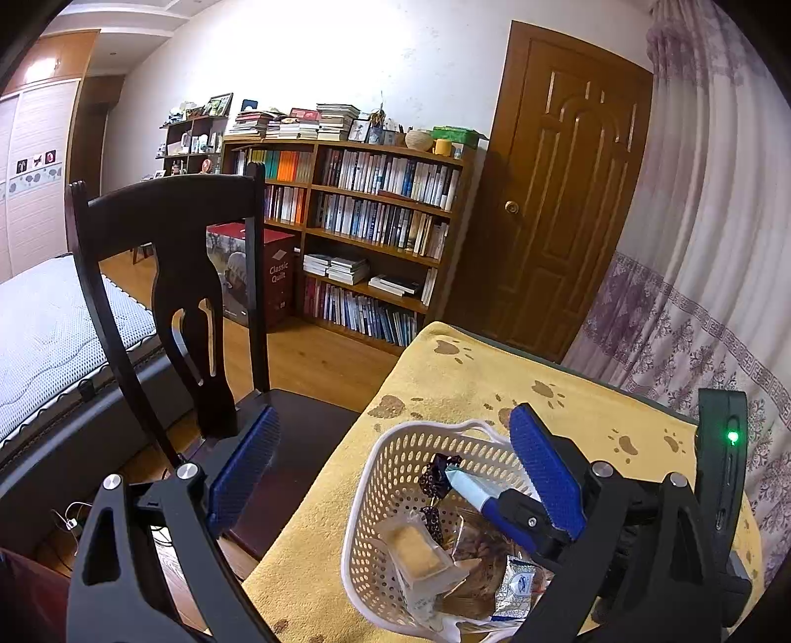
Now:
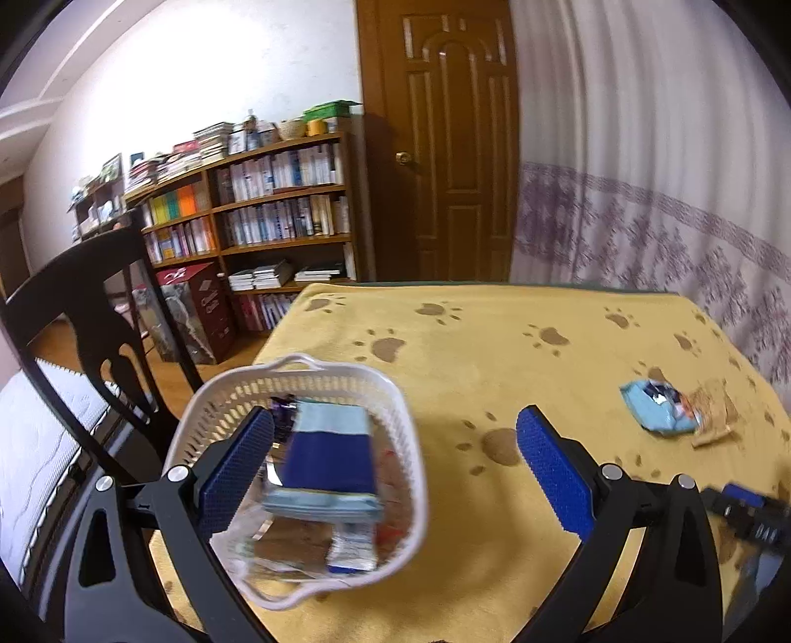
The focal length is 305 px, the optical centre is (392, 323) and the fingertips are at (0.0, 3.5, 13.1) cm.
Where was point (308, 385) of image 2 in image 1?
[477, 452]
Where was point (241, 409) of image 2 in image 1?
[410, 460]
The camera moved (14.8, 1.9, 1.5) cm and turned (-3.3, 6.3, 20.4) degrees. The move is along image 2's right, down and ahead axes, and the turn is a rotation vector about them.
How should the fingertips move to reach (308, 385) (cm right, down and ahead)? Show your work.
In image 1: (477, 452)
Lens distortion: too large to triangulate
Estimated depth ≈ 23.7 cm
Right of the camera ≈ -6.8 cm
Down from the camera ≈ 5.0 cm
Offset = (right, down, depth) − fingertips = (-6.8, 5.0, 23.7) − (0.0, 3.5, 13.1) = (-6.8, 1.5, 10.6) cm
Would the fingertips close on that exact spot? no
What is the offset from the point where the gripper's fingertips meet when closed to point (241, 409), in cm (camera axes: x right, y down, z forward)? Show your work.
In image 1: (410, 460)
Lens distortion: too large to triangulate
Estimated depth ≈ 22.8 cm
Right of the camera ≈ -12.7 cm
Down from the camera ≈ 7.3 cm
Offset = (right, down, depth) − fingertips = (-12.7, 7.3, 22.8) − (0.0, 3.5, 13.1) = (-12.7, 3.8, 9.7) cm
Would the fingertips close on that exact spot? no
